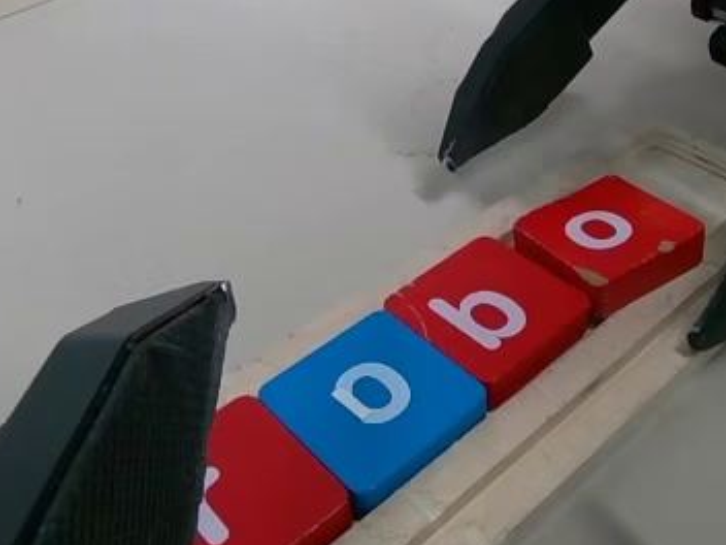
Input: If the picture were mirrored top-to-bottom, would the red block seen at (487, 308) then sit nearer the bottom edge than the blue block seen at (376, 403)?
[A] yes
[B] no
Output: [A] yes
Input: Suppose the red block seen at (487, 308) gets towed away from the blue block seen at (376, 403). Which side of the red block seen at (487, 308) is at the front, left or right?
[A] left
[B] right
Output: [B] right
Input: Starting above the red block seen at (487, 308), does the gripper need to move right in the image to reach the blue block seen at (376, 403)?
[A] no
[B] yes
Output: [A] no
